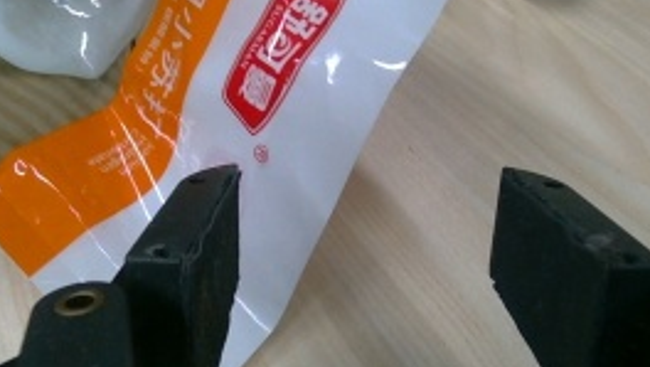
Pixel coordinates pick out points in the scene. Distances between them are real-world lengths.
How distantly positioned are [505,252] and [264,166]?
7.3 cm

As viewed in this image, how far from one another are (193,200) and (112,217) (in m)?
0.09

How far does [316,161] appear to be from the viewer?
0.14m

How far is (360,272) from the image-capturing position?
0.17m

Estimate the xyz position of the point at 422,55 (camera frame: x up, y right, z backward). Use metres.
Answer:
(0.049, 0.037, -0.204)

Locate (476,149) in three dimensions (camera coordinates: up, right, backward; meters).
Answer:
(0.012, 0.051, -0.183)

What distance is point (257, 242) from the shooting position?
15.3cm

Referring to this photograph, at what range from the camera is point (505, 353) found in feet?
0.50

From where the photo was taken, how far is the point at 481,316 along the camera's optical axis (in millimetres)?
157

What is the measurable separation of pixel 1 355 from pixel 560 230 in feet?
0.54

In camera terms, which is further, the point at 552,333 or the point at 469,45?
the point at 469,45

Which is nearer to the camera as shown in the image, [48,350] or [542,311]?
[48,350]

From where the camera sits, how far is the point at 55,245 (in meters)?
0.16

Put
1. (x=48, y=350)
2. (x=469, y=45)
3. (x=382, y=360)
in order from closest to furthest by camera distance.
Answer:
(x=48, y=350) → (x=382, y=360) → (x=469, y=45)

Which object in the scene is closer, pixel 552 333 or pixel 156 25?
pixel 552 333

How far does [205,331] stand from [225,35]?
0.10 meters

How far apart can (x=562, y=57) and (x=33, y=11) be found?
199 millimetres

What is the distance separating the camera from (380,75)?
12.7 centimetres

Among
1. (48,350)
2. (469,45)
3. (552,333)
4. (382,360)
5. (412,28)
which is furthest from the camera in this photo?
(469,45)

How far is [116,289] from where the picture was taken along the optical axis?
2.68 inches

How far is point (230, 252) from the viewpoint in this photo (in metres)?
0.09

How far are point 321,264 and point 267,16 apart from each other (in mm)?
76

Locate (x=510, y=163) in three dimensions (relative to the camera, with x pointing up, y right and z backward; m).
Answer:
(0.007, 0.062, -0.179)
